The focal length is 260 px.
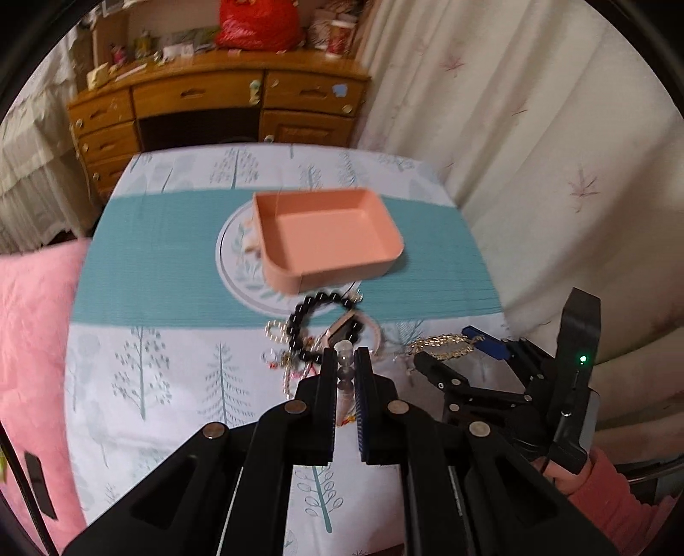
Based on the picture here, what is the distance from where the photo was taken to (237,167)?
394mm

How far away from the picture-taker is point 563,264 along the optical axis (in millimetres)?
268

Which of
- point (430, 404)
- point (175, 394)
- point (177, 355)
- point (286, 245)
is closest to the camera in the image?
point (175, 394)

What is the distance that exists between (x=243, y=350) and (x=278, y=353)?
0.131 ft

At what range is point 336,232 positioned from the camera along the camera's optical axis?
0.372 metres

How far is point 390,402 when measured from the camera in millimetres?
80

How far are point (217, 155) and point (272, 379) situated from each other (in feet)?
1.309

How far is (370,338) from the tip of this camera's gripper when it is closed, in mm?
184

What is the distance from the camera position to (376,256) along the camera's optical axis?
36.7 centimetres

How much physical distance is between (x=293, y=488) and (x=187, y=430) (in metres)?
0.124

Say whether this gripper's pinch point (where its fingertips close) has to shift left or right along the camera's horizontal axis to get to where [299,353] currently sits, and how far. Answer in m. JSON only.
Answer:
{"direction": "left", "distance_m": 0.043}

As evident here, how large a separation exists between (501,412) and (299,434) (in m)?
0.144

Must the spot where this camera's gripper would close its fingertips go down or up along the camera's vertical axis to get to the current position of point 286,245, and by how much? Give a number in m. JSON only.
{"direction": "up", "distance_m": 0.094}

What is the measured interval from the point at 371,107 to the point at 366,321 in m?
0.767

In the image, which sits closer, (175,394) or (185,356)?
(175,394)

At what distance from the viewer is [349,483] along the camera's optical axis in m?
0.225

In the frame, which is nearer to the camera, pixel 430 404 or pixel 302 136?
pixel 430 404

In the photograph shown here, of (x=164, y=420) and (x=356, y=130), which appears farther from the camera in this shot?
(x=356, y=130)

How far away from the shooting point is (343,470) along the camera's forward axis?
231 millimetres

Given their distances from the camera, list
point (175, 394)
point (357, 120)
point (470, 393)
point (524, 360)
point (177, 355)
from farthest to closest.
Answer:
1. point (357, 120)
2. point (177, 355)
3. point (175, 394)
4. point (524, 360)
5. point (470, 393)

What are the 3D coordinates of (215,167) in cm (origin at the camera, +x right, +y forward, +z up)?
(-21.8, 38.4, 21.4)

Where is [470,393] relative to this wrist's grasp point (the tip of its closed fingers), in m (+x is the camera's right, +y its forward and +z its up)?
(0.092, 0.030, -0.038)

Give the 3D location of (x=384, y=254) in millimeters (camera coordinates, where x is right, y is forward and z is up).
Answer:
(62, 369, 51)

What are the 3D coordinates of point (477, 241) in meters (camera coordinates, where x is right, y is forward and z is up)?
(0.256, 0.441, 0.093)

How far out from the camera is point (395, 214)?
1.390 ft

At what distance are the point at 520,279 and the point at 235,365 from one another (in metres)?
0.422

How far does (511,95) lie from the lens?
29.2 centimetres
